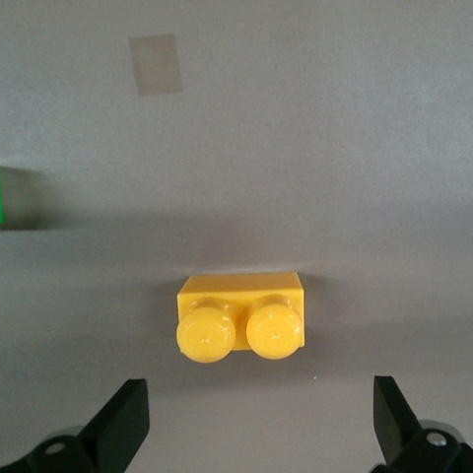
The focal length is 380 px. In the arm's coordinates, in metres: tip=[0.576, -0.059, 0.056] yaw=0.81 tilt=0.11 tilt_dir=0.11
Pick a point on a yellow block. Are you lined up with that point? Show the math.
Yellow block: at (230, 312)
Spot straight below the gripper: (260, 327)
Gap right in the image ≈ -0.014 m
Gap up in the image ≈ 0.024 m
Image right, in the arm's axes = (cos(yaw), sin(yaw)) = (cos(0.81), sin(0.81)) = (0.689, 0.724)
Image up, in the arm's axes = (-sin(yaw), cos(yaw)) = (-0.724, 0.689)
Move = gap right * image right + gap up * image up = -0.014 * (0.689, 0.724) + 0.024 * (-0.724, 0.689) = (-0.027, 0.006) m
Target = tip + move = (0.576, -0.059) + (-0.027, 0.006) = (0.549, -0.053) m
Distance to move = sqrt((-0.027)^2 + 0.006^2) = 0.028 m
Lined up (within 0.02 m)? 0.028 >= 0.02, so no
